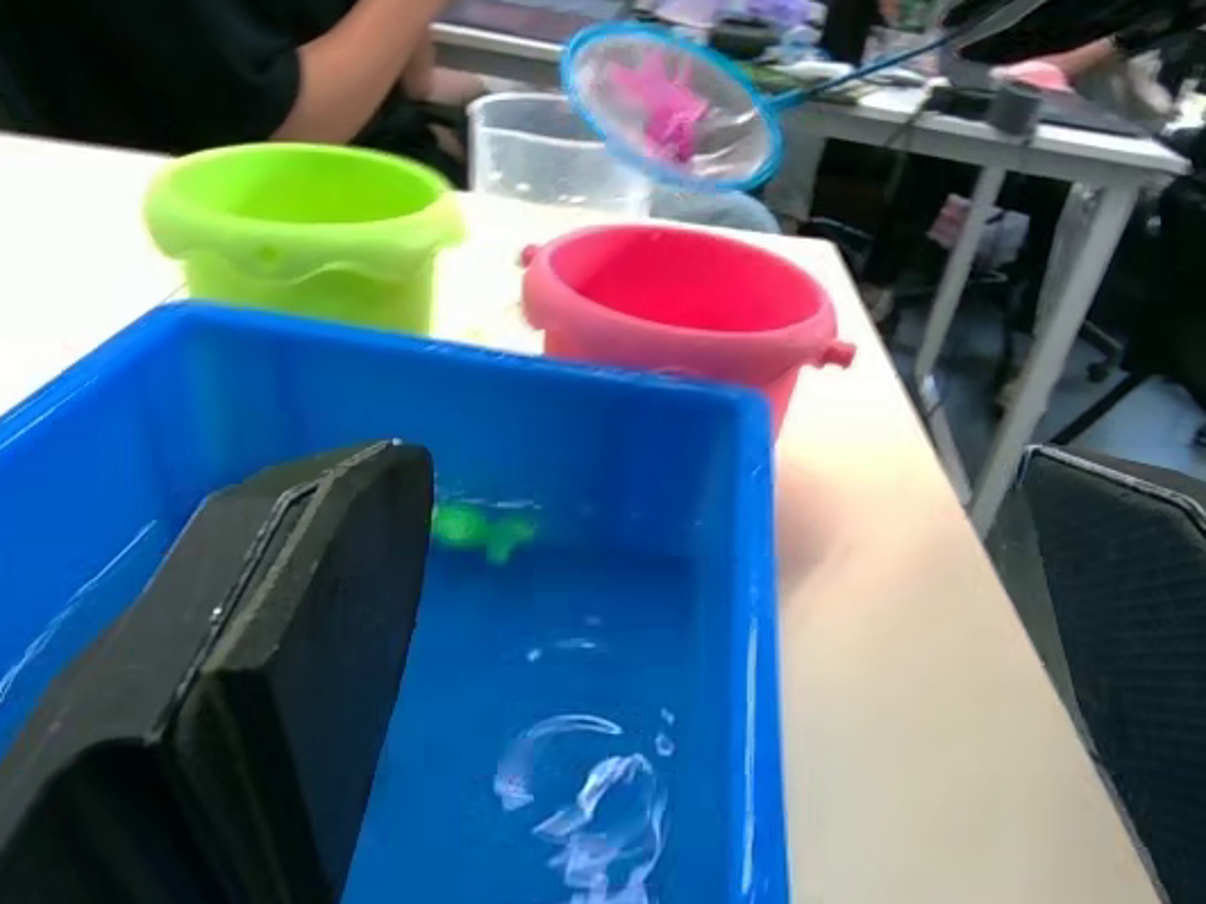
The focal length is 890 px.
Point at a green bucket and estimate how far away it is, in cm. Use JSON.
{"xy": [307, 230], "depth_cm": 30.3}
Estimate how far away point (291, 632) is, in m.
0.060
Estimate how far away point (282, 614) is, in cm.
6.0
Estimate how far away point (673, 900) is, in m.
0.198
